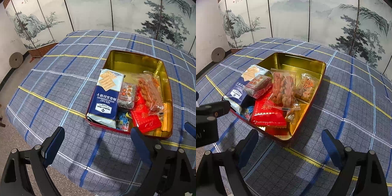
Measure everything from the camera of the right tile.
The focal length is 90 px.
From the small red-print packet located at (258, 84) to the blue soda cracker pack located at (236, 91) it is 5.8cm.
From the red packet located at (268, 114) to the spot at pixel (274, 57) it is 22.8cm.
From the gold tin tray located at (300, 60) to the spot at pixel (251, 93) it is 19.5cm.
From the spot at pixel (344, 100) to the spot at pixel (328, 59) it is 23.1cm.
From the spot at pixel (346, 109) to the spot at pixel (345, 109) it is 0.4cm.
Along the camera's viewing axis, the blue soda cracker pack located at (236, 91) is 17.4cm out.
